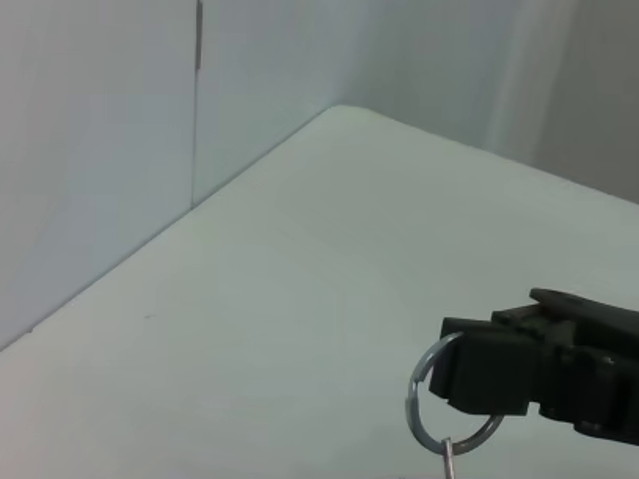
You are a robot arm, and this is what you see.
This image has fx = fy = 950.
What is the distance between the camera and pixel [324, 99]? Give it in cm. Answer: 76.3 cm
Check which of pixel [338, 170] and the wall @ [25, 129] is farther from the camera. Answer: pixel [338, 170]
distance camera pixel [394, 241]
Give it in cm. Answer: 64.9 cm
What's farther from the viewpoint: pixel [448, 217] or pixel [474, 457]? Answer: pixel [448, 217]
